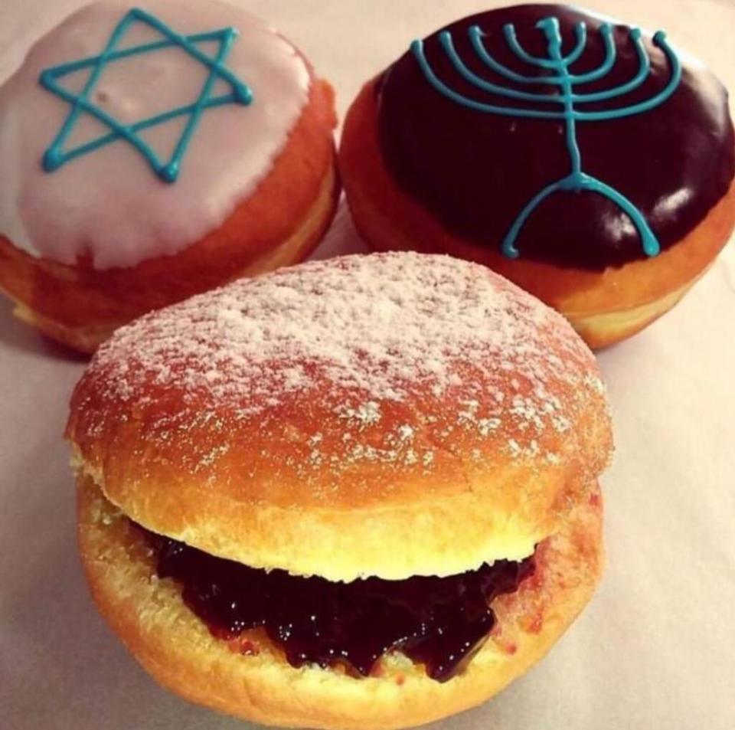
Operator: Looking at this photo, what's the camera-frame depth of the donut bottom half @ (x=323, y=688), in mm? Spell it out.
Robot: Two hundred fifty-nine millimetres
